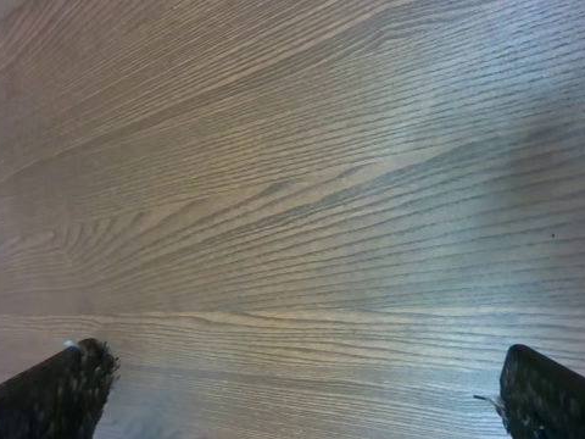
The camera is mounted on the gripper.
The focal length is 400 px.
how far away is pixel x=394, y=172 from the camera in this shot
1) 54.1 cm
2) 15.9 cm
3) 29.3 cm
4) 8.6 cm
3)
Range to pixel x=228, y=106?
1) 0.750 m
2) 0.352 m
2)
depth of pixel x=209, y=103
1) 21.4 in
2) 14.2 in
2)
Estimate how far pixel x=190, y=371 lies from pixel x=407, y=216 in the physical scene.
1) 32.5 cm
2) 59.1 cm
1)
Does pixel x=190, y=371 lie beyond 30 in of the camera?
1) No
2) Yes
1)
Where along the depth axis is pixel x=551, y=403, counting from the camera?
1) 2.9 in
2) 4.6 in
1)
